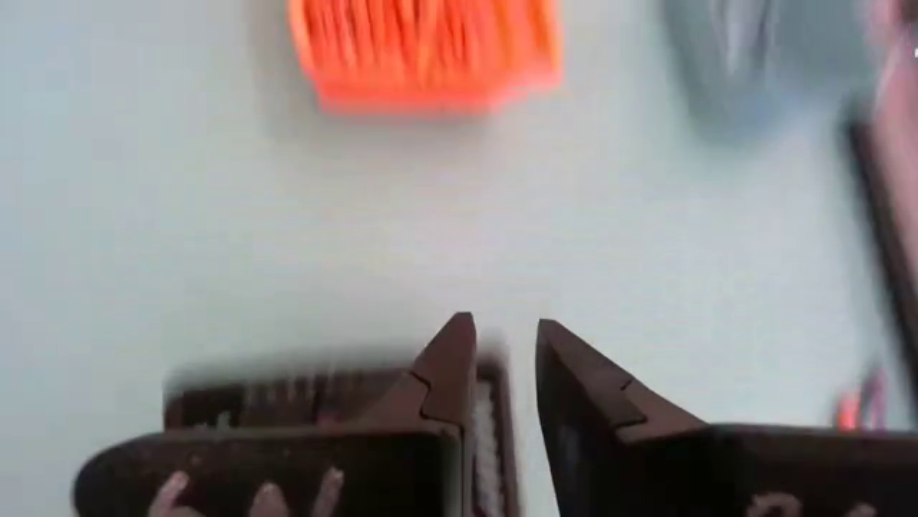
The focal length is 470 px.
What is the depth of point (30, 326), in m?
0.171
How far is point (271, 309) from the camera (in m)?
0.200
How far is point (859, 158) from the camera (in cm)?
34.4
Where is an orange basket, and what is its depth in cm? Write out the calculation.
Pixel: (419, 78)
Edge pixels: (299, 56), (560, 56)
Size in pixels = 560 − 299 = 261 px
Real size ≈ 11.0 cm
Distance = focal length × real size / size in pixels = 470 × 11.0 / 261 = 19.8 cm
